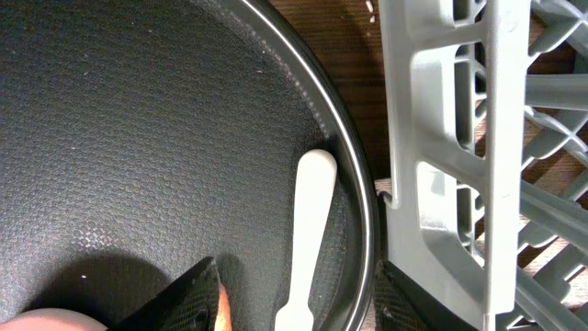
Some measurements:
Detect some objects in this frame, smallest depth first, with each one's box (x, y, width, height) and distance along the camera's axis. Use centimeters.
- gray plastic basket: [379, 0, 209, 330], 8.2 cm
- white plastic stick: [275, 150, 62, 181], 17.4 cm
- black round tray: [0, 0, 378, 330], 17.8 cm

